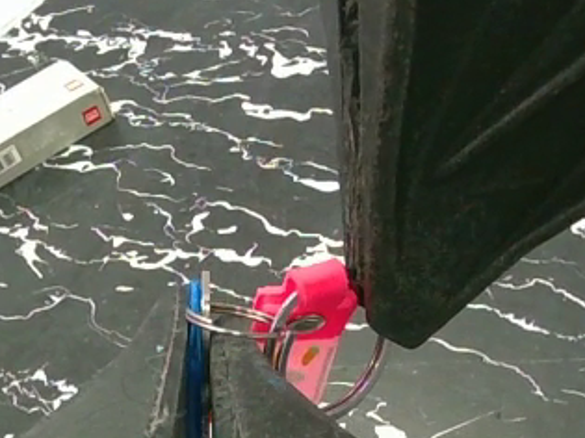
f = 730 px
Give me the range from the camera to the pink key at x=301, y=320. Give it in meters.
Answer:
0.136
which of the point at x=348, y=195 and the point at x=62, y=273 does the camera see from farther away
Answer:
point at x=62, y=273
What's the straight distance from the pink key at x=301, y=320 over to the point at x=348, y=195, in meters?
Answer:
0.024
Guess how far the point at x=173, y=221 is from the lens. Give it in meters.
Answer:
0.439
